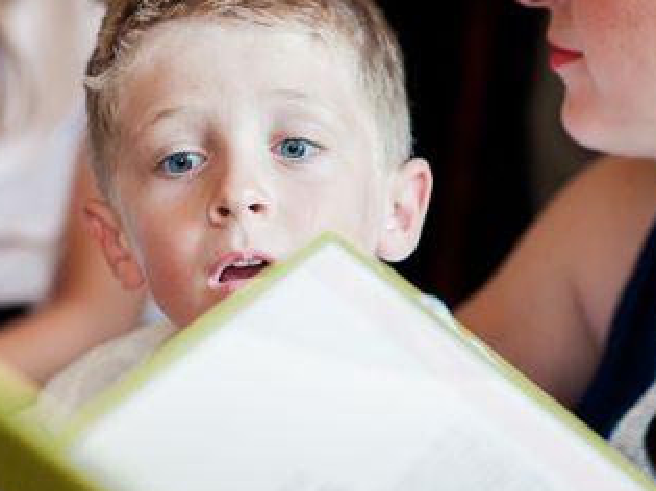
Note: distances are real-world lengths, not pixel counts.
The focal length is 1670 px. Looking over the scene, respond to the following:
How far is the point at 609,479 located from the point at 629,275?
2.01ft

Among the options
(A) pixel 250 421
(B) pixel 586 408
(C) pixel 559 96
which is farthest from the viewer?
(C) pixel 559 96

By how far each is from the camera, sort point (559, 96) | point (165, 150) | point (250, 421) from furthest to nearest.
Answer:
point (559, 96) → point (165, 150) → point (250, 421)

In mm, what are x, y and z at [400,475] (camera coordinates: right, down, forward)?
(34, 109, 791)

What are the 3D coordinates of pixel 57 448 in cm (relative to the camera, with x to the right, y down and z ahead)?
(-12, 9, 72)

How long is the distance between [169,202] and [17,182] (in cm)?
92

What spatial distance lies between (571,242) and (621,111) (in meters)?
0.25

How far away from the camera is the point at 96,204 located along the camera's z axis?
1.21 meters

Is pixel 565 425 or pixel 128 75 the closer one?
pixel 565 425

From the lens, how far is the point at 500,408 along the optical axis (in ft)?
2.77

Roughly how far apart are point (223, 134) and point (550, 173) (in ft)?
3.16

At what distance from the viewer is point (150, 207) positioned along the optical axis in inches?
43.9

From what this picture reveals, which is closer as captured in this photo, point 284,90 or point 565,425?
point 565,425

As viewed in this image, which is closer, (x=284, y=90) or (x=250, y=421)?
(x=250, y=421)

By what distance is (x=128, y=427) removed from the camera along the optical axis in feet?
2.52

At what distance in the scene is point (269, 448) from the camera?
2.58 ft

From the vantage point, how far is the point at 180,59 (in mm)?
1112

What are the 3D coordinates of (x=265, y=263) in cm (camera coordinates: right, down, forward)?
(-4, 1, 106)

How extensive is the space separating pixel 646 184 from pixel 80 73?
29.9 inches

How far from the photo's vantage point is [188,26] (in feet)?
3.66

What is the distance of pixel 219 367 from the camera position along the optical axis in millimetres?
809

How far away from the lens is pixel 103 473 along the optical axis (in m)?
0.74
